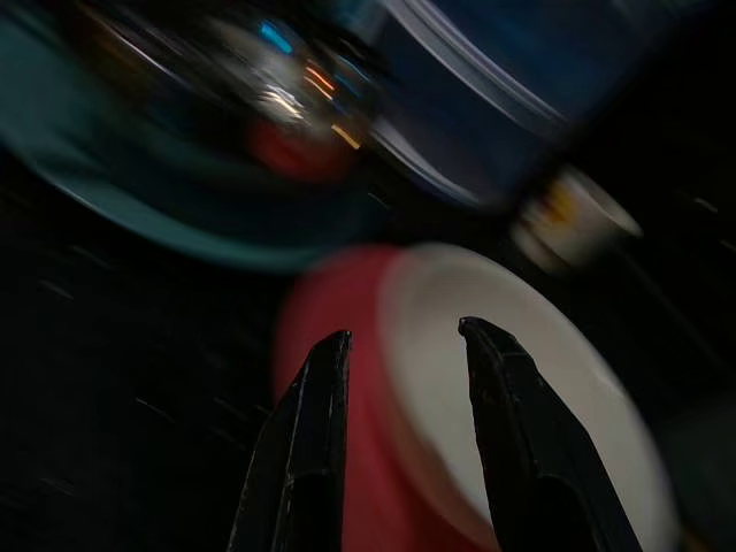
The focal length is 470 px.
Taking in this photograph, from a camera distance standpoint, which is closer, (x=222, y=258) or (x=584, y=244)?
(x=222, y=258)

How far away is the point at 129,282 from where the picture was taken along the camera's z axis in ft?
0.691

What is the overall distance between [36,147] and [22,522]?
13.8cm

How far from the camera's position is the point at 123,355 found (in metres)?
0.188

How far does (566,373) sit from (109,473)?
0.197 metres

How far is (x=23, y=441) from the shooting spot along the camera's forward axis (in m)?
0.150

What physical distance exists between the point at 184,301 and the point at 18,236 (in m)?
0.072

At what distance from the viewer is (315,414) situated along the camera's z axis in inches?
2.96

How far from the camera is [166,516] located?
0.158 metres

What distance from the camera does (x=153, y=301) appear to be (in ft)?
0.692

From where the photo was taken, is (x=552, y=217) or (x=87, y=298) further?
(x=552, y=217)

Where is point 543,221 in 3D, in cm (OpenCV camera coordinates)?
(16.5, -4.4, 43.8)

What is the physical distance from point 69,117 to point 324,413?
19.6cm

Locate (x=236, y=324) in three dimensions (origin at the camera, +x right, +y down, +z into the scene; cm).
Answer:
(-6.5, 2.8, 22.7)

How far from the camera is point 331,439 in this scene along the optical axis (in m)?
0.072

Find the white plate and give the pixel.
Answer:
(558, 372)

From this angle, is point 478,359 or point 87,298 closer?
point 478,359

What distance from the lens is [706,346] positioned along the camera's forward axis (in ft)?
1.470
